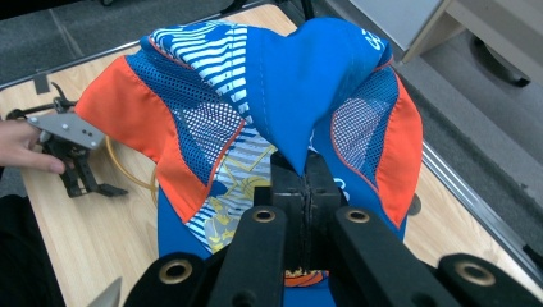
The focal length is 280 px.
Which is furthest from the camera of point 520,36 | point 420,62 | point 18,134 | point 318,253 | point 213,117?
point 420,62

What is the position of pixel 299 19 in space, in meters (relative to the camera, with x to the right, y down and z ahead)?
(0.159, -0.757, 1.573)

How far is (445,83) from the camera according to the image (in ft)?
4.864

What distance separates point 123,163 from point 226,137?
1.324 feet

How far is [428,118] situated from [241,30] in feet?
4.871

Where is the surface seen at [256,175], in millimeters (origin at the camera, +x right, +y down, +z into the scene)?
(-6, 10, 123)

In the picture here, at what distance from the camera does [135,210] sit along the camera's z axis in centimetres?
42.0

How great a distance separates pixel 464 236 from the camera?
0.471 metres

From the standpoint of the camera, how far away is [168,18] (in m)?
1.468

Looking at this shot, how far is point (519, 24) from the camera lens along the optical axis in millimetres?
1075

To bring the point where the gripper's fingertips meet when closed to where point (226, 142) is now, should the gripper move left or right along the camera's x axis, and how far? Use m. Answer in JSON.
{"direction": "left", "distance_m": 0.028}

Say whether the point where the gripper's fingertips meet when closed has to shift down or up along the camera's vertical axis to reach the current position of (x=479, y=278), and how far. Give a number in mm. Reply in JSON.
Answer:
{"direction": "down", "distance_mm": 18}

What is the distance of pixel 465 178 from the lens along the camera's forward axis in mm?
1236

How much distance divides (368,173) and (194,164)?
0.264ft

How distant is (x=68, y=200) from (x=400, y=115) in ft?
1.553

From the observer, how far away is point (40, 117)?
0.306 m

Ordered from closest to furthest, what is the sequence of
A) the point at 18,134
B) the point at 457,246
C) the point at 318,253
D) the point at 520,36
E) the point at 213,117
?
the point at 318,253, the point at 213,117, the point at 18,134, the point at 457,246, the point at 520,36

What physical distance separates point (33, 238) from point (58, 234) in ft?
0.362

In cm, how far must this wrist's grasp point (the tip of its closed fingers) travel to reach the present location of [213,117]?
3.9

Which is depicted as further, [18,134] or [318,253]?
[18,134]

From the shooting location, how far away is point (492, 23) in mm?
1134

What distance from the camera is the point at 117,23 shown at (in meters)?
1.403

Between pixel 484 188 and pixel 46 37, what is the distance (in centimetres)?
213.0

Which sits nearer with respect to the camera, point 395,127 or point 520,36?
point 395,127

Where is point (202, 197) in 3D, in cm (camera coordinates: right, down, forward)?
(-3.2, 2.1, 13.1)

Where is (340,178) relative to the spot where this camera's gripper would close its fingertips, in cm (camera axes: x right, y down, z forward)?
(2.2, 0.5, 1.2)

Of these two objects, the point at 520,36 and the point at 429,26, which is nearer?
the point at 520,36
